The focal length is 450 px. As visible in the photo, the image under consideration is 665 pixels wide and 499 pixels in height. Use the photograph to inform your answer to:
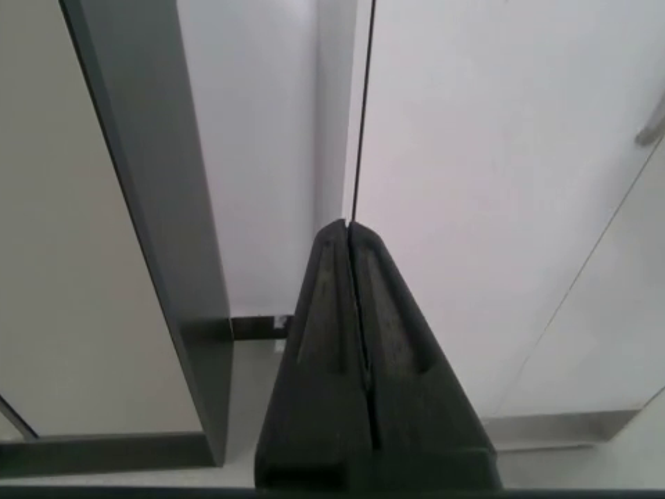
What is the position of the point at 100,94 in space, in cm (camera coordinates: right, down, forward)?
(-13.5, -9.0, 25.7)

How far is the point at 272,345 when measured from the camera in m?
0.791

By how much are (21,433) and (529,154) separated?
2.038 feet

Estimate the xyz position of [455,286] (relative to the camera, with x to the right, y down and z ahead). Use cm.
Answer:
(10.7, 3.2, 40.3)

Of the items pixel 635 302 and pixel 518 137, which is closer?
pixel 518 137

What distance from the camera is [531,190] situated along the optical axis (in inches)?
13.11

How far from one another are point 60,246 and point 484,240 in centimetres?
32.6

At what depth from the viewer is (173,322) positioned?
0.403 meters

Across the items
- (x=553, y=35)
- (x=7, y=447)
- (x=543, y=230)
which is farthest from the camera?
(x=7, y=447)

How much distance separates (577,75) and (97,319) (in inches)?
16.07

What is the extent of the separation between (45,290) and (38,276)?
0.053ft

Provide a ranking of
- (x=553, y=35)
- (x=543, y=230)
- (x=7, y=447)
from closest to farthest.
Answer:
1. (x=553, y=35)
2. (x=543, y=230)
3. (x=7, y=447)

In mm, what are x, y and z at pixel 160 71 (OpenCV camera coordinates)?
(-140, -145, 361)

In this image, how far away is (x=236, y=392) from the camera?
73.2 cm

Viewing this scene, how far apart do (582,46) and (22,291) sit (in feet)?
1.426

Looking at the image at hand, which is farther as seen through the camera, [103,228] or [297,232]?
[297,232]

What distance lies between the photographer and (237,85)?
47.1 centimetres

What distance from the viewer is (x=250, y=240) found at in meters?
0.628

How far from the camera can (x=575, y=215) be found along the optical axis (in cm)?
35.5

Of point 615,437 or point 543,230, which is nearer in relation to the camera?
point 543,230

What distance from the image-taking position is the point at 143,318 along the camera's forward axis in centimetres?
39.6

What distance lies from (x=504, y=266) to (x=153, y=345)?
1.082ft

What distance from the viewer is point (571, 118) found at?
11.55 inches
